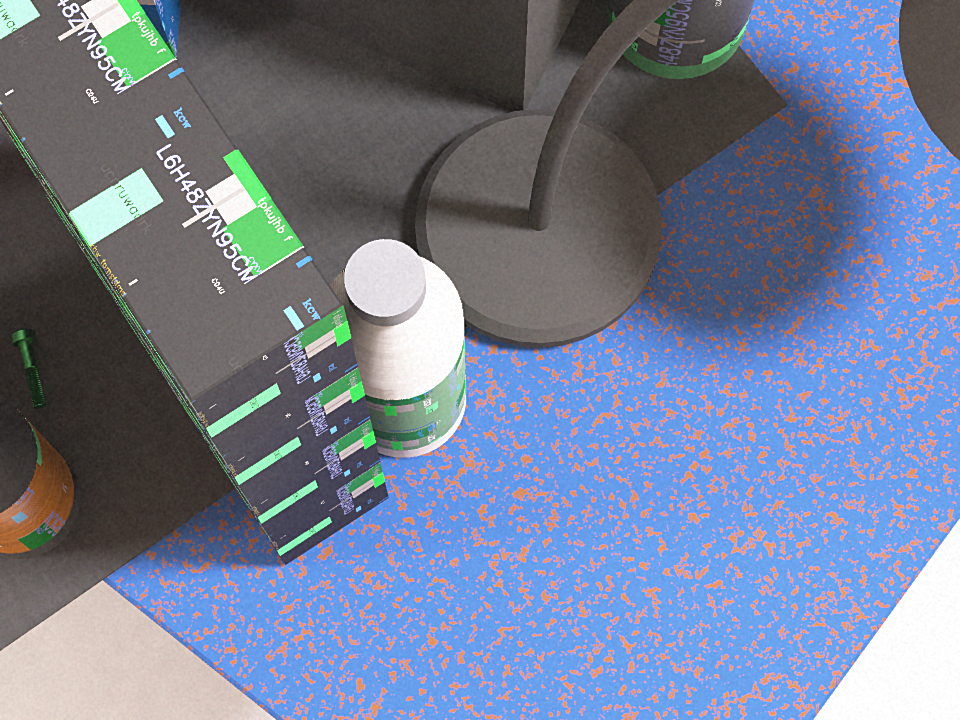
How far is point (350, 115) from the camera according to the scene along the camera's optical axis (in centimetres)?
95.4

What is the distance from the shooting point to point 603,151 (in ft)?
3.05

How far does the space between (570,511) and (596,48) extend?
248mm

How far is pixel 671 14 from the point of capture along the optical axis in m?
0.89

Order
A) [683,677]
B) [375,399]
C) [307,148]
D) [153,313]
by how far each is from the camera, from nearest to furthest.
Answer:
[153,313]
[375,399]
[683,677]
[307,148]

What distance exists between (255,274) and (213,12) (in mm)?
381

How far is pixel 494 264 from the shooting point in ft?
3.00

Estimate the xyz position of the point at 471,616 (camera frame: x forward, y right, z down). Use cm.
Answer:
(89.4, -0.4, 11.3)

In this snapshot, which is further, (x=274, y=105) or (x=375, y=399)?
(x=274, y=105)

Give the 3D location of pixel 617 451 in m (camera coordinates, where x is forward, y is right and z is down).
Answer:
(0.913, 0.062, 0.041)

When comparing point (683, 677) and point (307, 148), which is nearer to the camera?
point (683, 677)

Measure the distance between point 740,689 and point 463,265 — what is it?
0.23 meters

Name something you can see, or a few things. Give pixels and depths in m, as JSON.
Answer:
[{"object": "bolt", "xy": [29, 364], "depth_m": 0.914}]

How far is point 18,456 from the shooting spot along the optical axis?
31.42 inches

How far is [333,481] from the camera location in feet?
2.67

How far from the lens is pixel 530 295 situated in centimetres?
91.2

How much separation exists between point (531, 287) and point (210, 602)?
0.20 meters

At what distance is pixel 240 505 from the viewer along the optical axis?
0.91 meters
